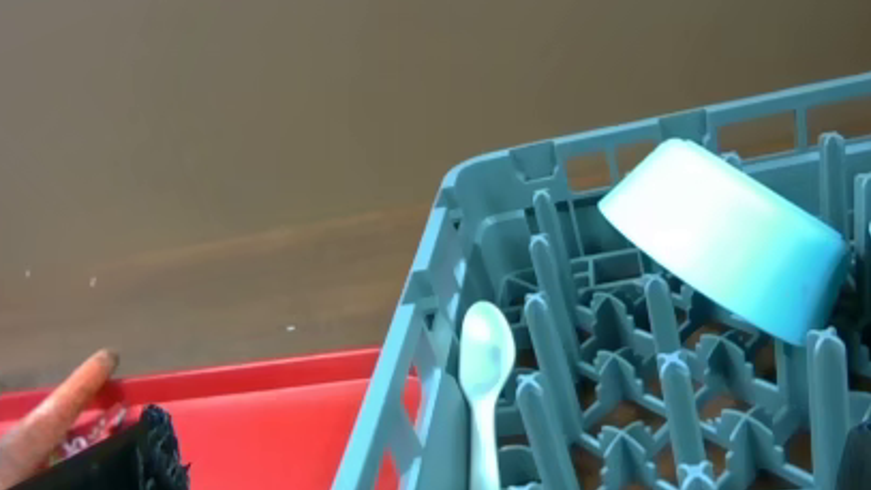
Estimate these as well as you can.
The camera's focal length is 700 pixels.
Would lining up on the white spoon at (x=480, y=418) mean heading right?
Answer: no
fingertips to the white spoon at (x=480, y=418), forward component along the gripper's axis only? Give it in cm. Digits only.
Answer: 17.9
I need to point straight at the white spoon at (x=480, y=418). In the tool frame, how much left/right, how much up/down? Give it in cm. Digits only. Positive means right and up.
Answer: -1.5, -15.4
